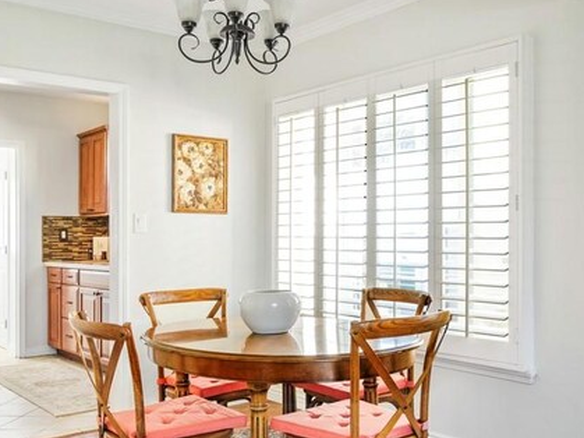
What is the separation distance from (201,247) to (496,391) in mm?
2267

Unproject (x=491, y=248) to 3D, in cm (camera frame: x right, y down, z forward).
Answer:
(99, 15, 318)

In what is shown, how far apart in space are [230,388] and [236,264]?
1.78 meters

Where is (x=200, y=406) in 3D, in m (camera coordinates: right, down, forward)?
(-0.36, 0.75, 2.64)

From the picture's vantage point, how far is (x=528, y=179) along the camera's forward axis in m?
3.06

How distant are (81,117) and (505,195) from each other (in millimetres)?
5137

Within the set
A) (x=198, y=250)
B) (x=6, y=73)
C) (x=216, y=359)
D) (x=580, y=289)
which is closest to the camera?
(x=216, y=359)

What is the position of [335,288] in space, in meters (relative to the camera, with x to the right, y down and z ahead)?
(0.28, 0.44, 4.16)

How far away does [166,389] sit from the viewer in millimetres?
3300

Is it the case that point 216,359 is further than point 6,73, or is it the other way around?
point 6,73

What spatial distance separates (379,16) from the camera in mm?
3955

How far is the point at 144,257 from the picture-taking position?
14.3ft

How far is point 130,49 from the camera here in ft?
14.3

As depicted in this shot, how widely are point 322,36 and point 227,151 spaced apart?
1.05m

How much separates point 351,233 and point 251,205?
1.06m

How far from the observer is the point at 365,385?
2764 millimetres

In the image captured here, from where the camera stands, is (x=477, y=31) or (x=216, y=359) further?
(x=477, y=31)

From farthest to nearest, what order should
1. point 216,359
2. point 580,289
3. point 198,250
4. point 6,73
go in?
point 198,250 > point 6,73 > point 580,289 > point 216,359

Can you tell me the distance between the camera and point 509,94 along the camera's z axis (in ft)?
10.3

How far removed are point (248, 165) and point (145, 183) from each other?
31.5 inches

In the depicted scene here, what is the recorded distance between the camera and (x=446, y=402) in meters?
3.50

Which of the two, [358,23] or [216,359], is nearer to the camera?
[216,359]

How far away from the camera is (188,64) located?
4.60m
